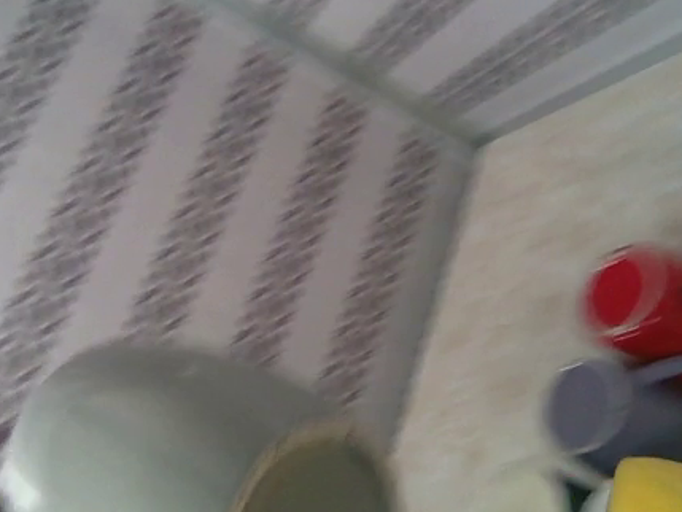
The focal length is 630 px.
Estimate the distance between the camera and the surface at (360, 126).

Around 92.9 cm.

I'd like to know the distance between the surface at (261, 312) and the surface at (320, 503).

Around 68.0 cm.

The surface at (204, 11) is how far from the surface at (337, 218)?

Around 34.1 cm.

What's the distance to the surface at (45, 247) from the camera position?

Around 72.8 cm.

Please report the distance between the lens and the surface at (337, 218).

Around 89.7 cm.

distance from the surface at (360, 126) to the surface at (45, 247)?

Around 46.9 cm.

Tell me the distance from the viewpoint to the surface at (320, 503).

Around 16.0 cm.

